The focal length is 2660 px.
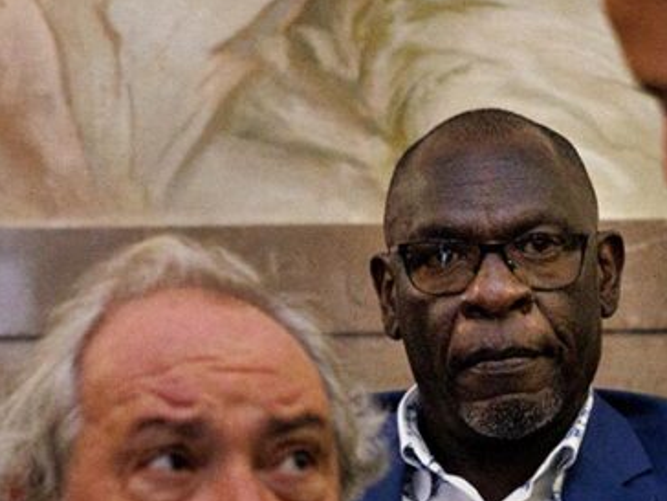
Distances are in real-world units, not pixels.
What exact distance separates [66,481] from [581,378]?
1432 mm

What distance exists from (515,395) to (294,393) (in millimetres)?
1224

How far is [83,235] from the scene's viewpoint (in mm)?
6428

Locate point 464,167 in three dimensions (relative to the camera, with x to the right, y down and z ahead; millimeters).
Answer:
(223, -141, 4548)

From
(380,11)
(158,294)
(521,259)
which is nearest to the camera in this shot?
(158,294)

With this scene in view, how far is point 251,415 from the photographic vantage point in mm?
3182

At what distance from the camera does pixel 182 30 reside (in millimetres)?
6446

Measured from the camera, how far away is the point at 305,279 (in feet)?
20.6

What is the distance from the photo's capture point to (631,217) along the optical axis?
6.17m

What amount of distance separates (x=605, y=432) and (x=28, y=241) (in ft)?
7.62

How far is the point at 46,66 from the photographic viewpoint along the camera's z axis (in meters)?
6.51

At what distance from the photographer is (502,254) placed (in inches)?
177

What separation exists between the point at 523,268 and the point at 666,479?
43cm

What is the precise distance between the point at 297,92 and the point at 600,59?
73 centimetres

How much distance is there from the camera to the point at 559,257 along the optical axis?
14.8 feet

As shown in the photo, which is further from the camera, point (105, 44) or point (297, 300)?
point (105, 44)

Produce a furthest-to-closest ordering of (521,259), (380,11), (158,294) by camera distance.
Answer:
(380,11)
(521,259)
(158,294)

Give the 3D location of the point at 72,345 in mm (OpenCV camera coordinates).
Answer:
(-323, 119, 3336)

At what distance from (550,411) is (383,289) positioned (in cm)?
42

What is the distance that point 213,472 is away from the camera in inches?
124

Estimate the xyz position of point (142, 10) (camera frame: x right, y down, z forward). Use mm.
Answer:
(-458, -576, 6483)

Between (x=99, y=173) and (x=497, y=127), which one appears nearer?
(x=497, y=127)
